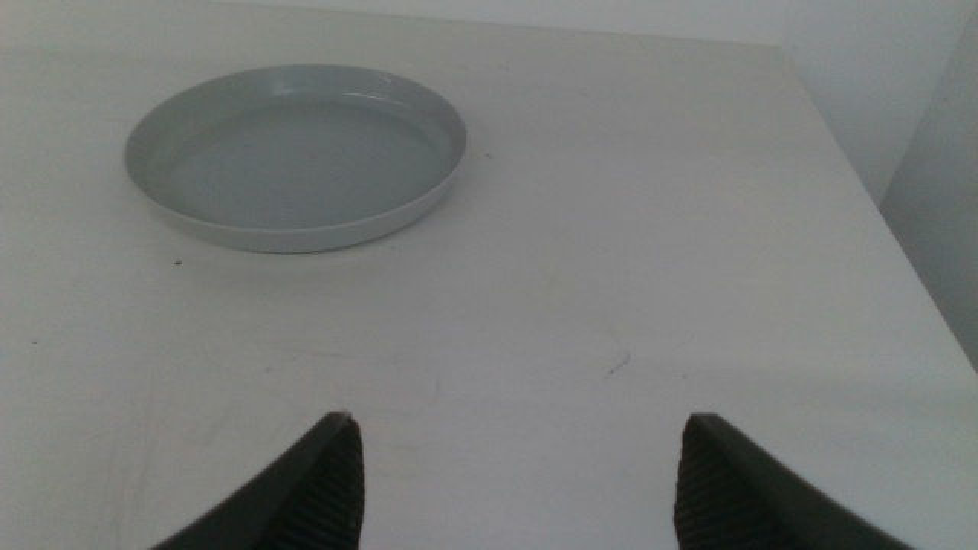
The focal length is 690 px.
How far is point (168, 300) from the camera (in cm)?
31.9
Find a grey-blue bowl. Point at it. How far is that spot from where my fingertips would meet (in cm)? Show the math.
Where the fingertips would meet: pixel (527, 457), depth ≈ 11.9 cm
Grey-blue bowl: pixel (295, 153), depth ≈ 41.2 cm
Ahead = object depth - fingertip depth = 41.2 - 11.9 = 29.3 cm
Right of the fingertips ≈ -12.2 cm
Down from the fingertips ≈ -10.3 cm
Total distance = √(ahead² + right² + down²) = √(29.3² + (-12.2)² + (-10.3)²) = 33.4 cm
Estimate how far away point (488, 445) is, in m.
0.269
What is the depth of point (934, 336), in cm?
32.8
